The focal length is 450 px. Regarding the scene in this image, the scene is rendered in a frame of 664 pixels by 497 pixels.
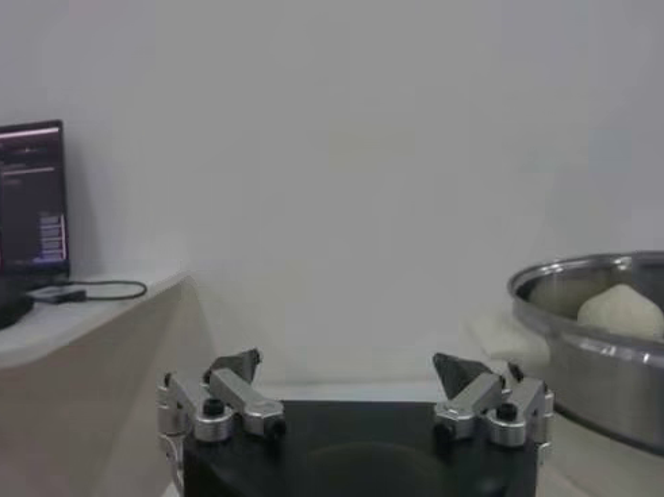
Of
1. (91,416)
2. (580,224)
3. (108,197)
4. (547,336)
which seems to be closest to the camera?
(547,336)

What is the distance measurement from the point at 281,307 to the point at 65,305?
308mm

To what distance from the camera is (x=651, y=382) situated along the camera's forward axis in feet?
0.87

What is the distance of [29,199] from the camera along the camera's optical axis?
0.72m

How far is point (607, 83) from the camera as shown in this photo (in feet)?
2.04

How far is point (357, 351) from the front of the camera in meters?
0.72

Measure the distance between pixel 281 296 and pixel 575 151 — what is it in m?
0.49

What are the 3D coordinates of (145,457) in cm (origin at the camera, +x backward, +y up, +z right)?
(-80.5, -38.1, -34.1)

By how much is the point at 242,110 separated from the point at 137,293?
322mm

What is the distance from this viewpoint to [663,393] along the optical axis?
26.1 centimetres

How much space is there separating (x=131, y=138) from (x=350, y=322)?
467mm

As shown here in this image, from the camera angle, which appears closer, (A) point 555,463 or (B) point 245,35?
(A) point 555,463

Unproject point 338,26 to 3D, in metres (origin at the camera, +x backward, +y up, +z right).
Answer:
(-0.662, 0.331, 0.010)

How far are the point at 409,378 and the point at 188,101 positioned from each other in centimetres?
56.5

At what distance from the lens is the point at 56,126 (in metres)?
0.72

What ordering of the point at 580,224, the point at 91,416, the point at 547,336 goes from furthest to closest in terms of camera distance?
1. the point at 91,416
2. the point at 580,224
3. the point at 547,336

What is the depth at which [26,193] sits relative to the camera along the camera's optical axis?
0.72 meters

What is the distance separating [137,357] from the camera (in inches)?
30.52

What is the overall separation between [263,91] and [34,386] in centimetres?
67.9

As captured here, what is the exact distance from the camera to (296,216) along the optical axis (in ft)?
2.31

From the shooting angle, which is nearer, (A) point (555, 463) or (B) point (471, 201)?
(A) point (555, 463)

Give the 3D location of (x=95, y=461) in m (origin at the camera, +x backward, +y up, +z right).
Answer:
(-0.820, -0.397, -0.442)

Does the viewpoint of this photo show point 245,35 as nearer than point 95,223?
Yes
